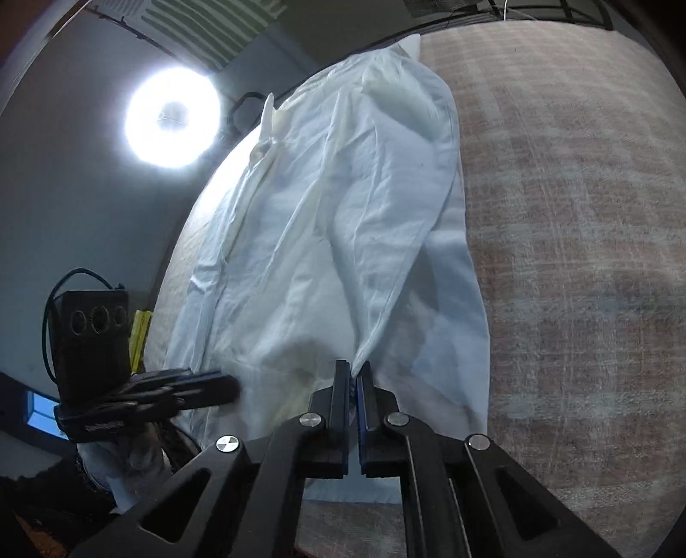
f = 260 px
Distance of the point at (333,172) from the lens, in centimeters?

19.7 centimeters

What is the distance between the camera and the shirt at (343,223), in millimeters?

171 millimeters

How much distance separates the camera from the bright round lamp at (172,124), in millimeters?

506 millimeters

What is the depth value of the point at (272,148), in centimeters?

30.0 centimeters

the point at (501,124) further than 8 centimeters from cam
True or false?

True

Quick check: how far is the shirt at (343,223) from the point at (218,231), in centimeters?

23.0 centimeters

